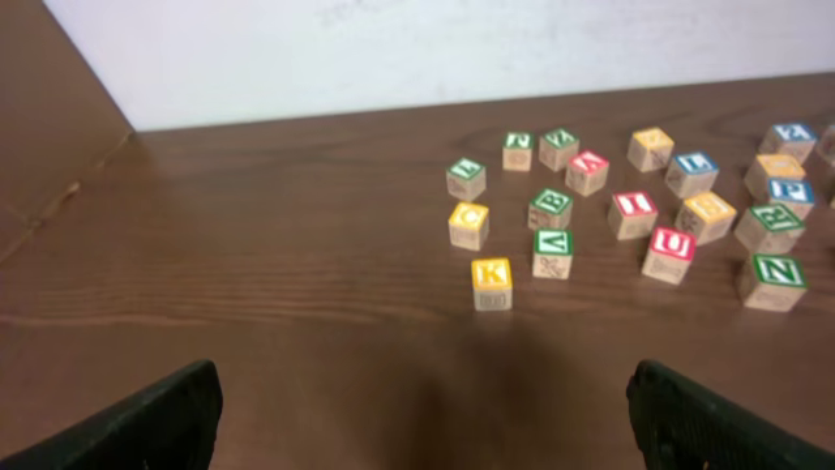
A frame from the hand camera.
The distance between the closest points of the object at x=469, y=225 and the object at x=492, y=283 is 1.5 inches.
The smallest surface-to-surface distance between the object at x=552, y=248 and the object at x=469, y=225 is 1.8 inches.
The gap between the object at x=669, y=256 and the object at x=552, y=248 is 2.3 inches.
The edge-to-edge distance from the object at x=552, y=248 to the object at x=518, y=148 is 4.7 inches.
